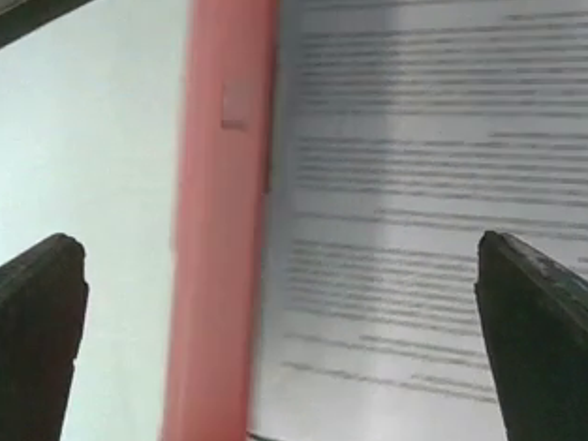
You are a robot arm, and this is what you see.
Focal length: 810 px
closer to camera (the spot at (280, 323) vs the spot at (83, 432)) ... the spot at (280, 323)
closer to camera (the spot at (123, 25) vs the spot at (340, 274)) ... the spot at (340, 274)
closer to camera (the spot at (344, 32) vs the spot at (115, 419)) ... the spot at (344, 32)
